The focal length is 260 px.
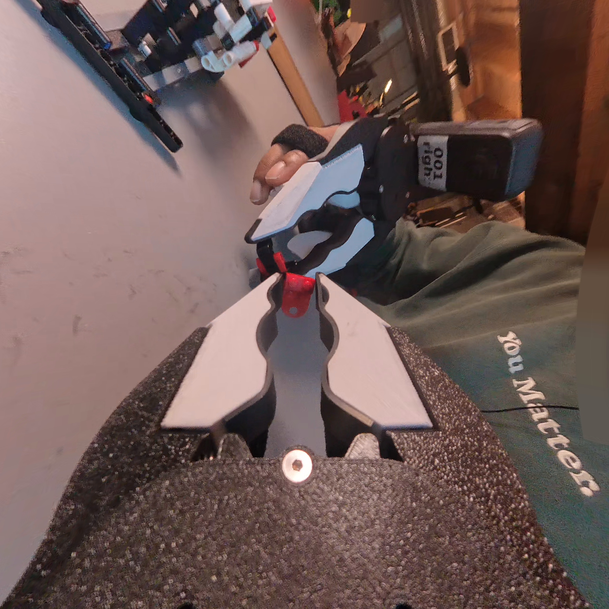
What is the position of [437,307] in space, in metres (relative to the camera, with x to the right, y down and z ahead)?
(0.176, 0.004, 0.339)

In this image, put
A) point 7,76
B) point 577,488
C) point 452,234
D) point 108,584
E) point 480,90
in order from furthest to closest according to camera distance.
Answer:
point 480,90 → point 452,234 → point 577,488 → point 7,76 → point 108,584

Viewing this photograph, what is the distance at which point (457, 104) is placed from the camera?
481.6 centimetres

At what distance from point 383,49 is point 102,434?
6.676 meters

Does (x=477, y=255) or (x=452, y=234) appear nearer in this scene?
(x=477, y=255)

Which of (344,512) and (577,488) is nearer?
(344,512)

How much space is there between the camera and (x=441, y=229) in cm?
43.6

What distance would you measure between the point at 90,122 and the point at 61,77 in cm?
2.2

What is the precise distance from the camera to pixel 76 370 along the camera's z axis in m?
0.099

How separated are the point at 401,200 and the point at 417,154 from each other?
0.119 feet

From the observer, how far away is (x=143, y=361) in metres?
0.120

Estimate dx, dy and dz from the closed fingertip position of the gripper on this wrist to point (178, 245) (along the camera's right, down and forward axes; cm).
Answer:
(-7.9, -2.2, 0.7)

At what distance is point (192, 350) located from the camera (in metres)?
0.085

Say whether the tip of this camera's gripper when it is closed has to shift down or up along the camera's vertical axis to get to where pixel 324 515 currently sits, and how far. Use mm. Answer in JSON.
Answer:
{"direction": "down", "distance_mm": 52}

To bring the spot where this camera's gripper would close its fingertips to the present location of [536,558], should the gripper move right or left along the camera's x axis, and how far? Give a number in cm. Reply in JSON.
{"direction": "right", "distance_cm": 4.0}

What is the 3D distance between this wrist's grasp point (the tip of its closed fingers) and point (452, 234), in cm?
37.4

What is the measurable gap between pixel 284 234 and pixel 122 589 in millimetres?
267

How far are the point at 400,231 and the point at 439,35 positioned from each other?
244.15 inches

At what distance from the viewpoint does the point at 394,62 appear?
471.5 centimetres

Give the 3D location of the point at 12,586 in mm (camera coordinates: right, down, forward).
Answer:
(-83, 80, 72)

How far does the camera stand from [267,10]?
0.222 meters

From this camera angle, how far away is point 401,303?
37.6cm

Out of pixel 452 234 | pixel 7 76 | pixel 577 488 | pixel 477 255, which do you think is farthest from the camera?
pixel 452 234

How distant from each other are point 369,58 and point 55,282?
6592 millimetres

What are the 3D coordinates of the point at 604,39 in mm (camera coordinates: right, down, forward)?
(2900, -2566, 2471)

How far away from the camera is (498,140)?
0.497ft

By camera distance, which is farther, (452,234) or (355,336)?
(452,234)
